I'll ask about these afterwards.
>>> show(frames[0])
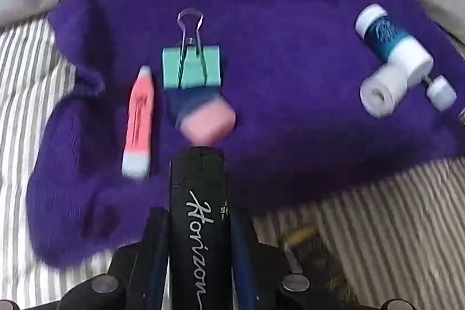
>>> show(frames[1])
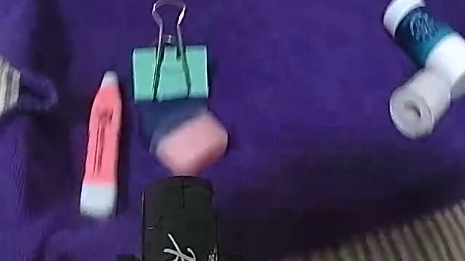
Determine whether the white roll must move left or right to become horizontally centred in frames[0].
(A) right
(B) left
(B) left
